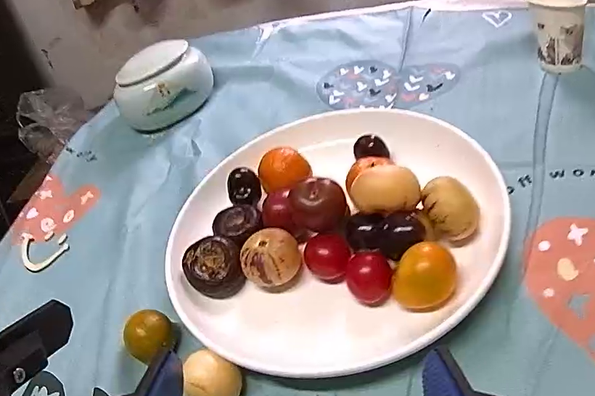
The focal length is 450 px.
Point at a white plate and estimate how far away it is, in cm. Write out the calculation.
Pixel: (309, 329)
Endpoints: (170, 300), (506, 188)
Size in pixels = √((506 − 170)² + (300 − 188)²) = 354 px
Actual size ≈ 24.8 cm
Depth = focal length × actual size / size in pixels = 450 × 24.8 / 354 = 31.5 cm
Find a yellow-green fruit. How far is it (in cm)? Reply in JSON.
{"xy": [148, 332], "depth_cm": 29.5}
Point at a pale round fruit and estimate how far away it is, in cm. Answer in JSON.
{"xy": [212, 381], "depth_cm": 25.4}
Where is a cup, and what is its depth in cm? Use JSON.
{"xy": [559, 14], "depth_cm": 37.0}
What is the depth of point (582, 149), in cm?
33.3
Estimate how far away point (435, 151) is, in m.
0.36
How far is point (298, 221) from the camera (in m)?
0.30
